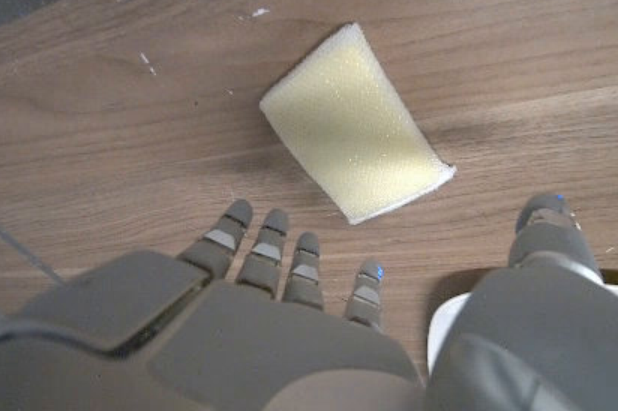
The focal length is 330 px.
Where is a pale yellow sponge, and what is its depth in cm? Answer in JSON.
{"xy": [335, 110], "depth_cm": 19.6}
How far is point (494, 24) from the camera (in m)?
0.161
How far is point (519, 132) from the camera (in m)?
0.193
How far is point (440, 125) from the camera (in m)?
0.199
